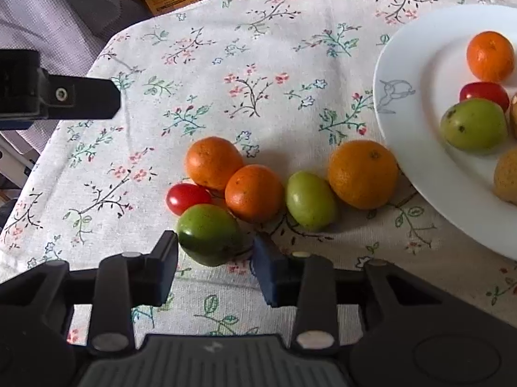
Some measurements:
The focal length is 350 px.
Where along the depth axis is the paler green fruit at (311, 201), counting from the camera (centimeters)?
15.5 centimeters

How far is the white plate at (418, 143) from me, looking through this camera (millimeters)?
155 millimeters

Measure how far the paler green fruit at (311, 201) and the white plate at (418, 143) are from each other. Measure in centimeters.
6.6 centimeters

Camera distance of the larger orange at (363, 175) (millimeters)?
144 millimeters

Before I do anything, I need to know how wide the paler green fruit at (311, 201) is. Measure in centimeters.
2.2 centimeters

